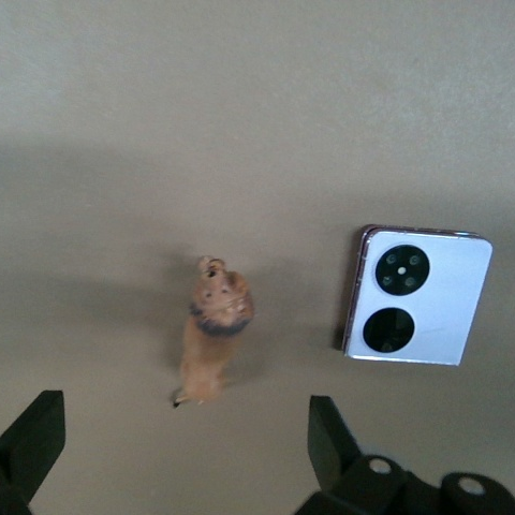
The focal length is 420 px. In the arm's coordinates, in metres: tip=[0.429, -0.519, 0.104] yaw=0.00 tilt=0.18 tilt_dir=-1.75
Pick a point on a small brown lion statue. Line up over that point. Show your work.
Small brown lion statue: at (216, 333)
Going straight down, the gripper lands at: (197, 348)
Error right in the image ≈ 0.010 m
Error up in the image ≈ 0.018 m
Image right, in the arm's axes = (cos(yaw), sin(yaw)) = (cos(0.00), sin(0.00)) = (1.000, 0.000)
Image up, in the arm's axes = (-sin(yaw), cos(yaw)) = (0.000, 1.000)
Move = error right * image right + error up * image up = 0.010 * (1.000, 0.000) + 0.018 * (0.000, 1.000) = (0.010, 0.018) m
Target = tip + move = (0.429, -0.519) + (0.010, 0.018) = (0.439, -0.501) m
Distance to move = sqrt(0.010^2 + 0.018^2) = 0.021 m
Lined up to begin with (within 0.02 m)? 0.021 >= 0.02, so no
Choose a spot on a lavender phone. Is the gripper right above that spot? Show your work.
Lavender phone: at (418, 295)
Going straight down, the gripper lands at: (197, 348)
Error right in the image ≈ 0.129 m
Error up in the image ≈ 0.018 m
Image right, in the arm's axes = (cos(yaw), sin(yaw)) = (cos(0.00), sin(0.00)) = (1.000, 0.000)
Image up, in the arm's axes = (-sin(yaw), cos(yaw)) = (0.000, 1.000)
Move = error right * image right + error up * image up = 0.129 * (1.000, 0.000) + 0.018 * (0.000, 1.000) = (0.129, 0.018) m
Target = tip + move = (0.429, -0.519) + (0.129, 0.018) = (0.558, -0.501) m
Distance to move = sqrt(0.129^2 + 0.018^2) = 0.130 m
Lined up (within 0.02 m)? 0.130 >= 0.02, so no
